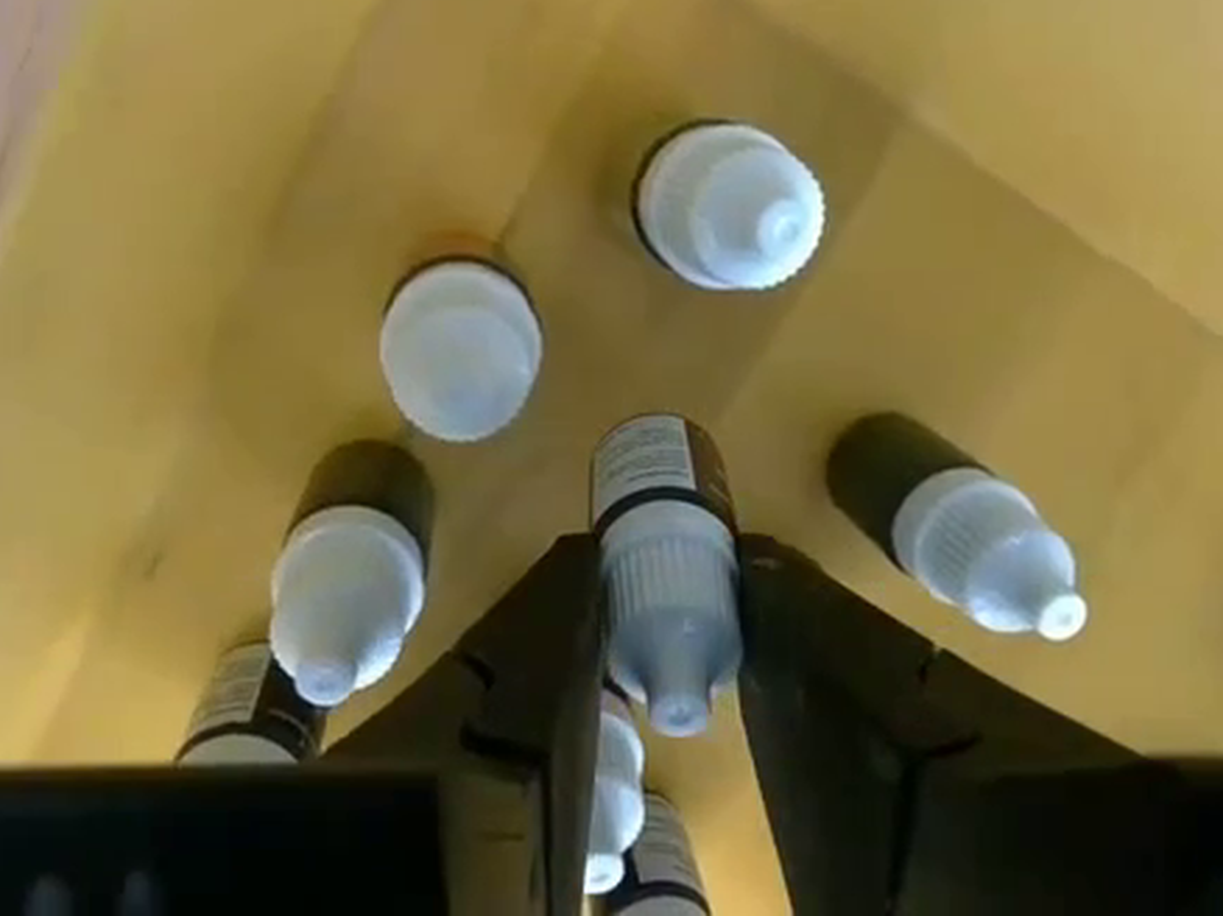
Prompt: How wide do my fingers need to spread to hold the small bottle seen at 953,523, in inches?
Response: about 0.6in

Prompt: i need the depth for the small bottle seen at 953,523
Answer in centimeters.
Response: about 11.1cm

